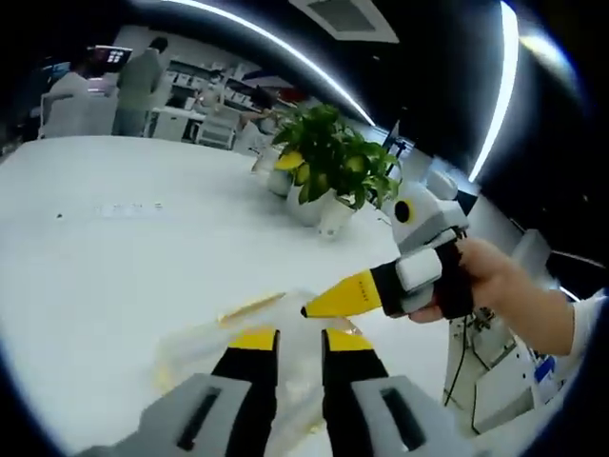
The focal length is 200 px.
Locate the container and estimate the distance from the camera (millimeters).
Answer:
(205, 339), 174 millimeters

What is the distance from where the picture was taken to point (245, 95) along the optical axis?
4580 mm

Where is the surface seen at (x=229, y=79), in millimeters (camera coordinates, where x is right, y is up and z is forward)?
(-1972, 4272, 3987)

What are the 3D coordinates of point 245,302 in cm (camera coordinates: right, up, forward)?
(-7.5, -8.7, 24.7)

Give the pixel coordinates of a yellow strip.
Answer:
(249,306)

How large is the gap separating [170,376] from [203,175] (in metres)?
0.529

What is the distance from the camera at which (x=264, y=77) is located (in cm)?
452.0

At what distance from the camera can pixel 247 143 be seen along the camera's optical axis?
233.8cm

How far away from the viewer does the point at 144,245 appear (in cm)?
22.3

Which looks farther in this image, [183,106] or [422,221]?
[183,106]

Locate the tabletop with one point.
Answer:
(114,257)

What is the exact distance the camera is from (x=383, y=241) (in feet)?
2.720

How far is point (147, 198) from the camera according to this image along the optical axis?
0.998ft

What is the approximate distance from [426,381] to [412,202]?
1.062ft

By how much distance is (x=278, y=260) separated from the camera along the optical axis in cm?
36.3

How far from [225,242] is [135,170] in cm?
33.7

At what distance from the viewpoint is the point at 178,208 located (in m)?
0.336

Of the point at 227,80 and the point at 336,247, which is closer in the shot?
the point at 336,247

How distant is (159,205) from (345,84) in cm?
510.7

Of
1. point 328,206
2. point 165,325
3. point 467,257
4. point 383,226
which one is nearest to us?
point 467,257
